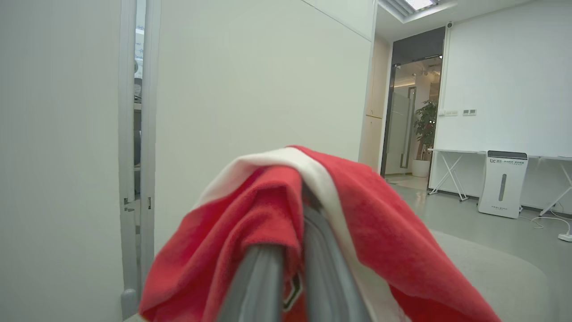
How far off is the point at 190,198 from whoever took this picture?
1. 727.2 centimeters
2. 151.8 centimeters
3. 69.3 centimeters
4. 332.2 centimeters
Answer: 3
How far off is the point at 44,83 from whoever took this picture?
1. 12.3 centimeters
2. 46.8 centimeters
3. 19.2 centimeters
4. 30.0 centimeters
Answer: 2
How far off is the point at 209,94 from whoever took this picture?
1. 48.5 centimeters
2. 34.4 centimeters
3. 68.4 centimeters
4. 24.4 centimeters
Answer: 3
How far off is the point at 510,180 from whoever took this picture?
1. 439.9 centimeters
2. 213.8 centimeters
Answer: 2
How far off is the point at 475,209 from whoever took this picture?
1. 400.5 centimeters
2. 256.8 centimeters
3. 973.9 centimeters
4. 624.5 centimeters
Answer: 2
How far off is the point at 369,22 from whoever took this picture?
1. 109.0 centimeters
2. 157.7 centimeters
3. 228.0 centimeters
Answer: 1
